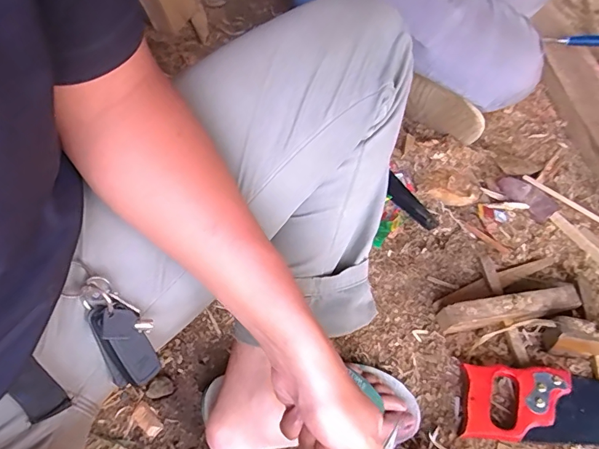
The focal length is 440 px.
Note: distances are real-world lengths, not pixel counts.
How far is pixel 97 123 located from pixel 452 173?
665 mm

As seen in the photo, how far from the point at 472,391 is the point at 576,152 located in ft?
1.833

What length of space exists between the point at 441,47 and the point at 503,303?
465 millimetres

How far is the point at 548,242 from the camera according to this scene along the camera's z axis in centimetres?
72.1

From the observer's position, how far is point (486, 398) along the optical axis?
544 mm

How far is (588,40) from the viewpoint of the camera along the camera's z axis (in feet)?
3.347

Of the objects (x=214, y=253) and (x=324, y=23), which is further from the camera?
(x=324, y=23)

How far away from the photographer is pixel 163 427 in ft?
1.748

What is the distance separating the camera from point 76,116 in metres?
0.296

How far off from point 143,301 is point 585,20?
142.3 cm

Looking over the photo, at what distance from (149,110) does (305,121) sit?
13.3 cm

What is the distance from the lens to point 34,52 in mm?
206

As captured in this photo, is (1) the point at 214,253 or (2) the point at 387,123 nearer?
(1) the point at 214,253

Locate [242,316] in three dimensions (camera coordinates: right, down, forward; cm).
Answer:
(-4.3, 7.0, 33.3)

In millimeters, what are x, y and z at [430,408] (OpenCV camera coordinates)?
(168, 236, 565)

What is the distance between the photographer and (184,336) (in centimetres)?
60.3

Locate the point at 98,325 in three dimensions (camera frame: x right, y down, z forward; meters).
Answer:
(-0.151, 0.076, 0.329)

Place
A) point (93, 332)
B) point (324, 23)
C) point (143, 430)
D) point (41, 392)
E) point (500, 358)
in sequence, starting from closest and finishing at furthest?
point (41, 392), point (93, 332), point (324, 23), point (143, 430), point (500, 358)

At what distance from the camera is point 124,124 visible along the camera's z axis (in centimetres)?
30.6

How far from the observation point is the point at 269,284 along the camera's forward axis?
1.060ft

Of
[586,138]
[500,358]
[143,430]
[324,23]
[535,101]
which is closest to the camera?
[324,23]

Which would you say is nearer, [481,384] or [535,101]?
[481,384]
